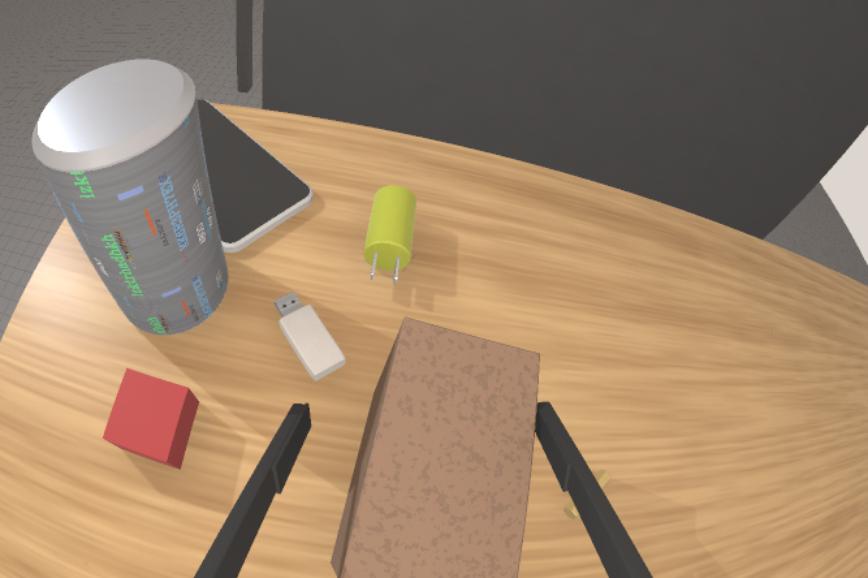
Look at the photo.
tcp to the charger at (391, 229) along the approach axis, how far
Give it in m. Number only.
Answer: 0.10
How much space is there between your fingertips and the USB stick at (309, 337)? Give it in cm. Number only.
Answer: 9
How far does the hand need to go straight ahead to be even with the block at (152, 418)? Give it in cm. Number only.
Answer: 1
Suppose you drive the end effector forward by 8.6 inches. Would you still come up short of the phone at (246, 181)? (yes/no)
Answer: No
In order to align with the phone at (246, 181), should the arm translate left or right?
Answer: left
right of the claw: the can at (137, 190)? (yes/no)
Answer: No
